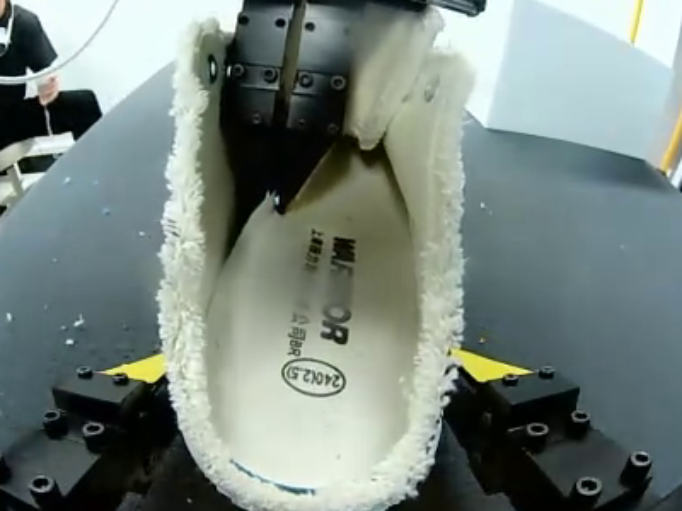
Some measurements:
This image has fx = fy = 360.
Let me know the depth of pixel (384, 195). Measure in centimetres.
13.7 centimetres
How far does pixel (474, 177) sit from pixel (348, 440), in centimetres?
21.2 centimetres
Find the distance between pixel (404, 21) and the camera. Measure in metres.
0.116 metres
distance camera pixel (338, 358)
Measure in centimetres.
10.2 centimetres
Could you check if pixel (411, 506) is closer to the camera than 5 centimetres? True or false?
false
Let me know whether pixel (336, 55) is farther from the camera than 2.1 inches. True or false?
true
